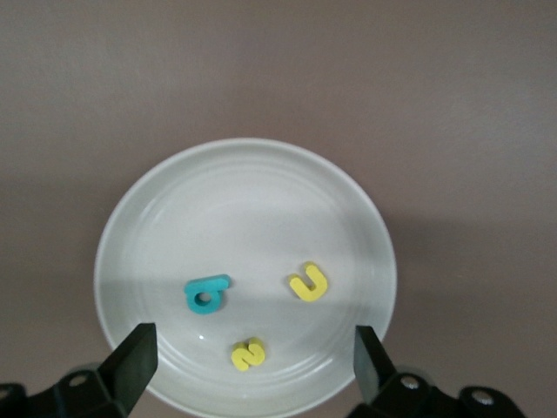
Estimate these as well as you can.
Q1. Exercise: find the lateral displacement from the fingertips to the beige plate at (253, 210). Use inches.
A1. 0.3 inches to the left

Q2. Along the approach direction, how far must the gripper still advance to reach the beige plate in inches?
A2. about 3.0 inches

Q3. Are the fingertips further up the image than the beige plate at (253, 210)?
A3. no

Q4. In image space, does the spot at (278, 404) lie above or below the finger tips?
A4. below

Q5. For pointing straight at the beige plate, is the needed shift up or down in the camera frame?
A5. up

